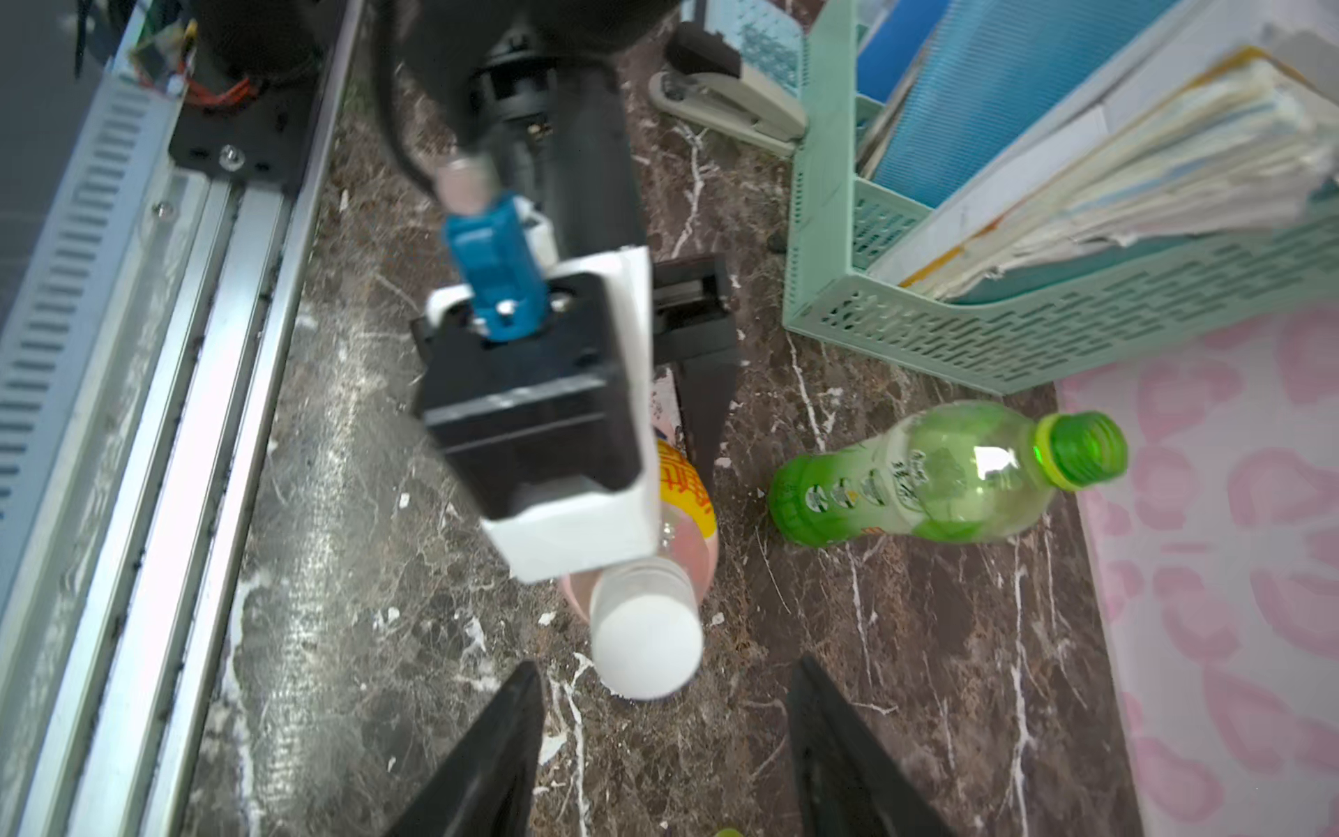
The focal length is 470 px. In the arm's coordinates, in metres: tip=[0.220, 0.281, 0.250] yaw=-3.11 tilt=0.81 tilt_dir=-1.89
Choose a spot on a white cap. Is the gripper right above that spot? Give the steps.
White cap: pixel (647, 646)
Going straight down, the gripper lands at: (633, 663)
Gap right in the picture ~ 0.003 m
Gap up in the picture ~ 0.004 m
Picture right, in the arm's axes = (cos(yaw), sin(yaw)) = (cos(-3.11), sin(-3.11)) = (-1.000, -0.032)
Picture up, in the arm's axes = (-sin(yaw), cos(yaw)) = (0.032, -1.000)
Move = gap right * picture right + gap up * picture up = 0.003 * (-1.000, -0.032) + 0.004 * (0.032, -1.000) = (-0.003, -0.004) m
Goal = tip + move = (0.220, 0.281) + (-0.003, -0.004) = (0.217, 0.277) m
Distance to move = sqrt((-0.003)**2 + (-0.004)**2) = 0.005 m
Lined up (within 0.02 m)? 0.005 < 0.02, so yes
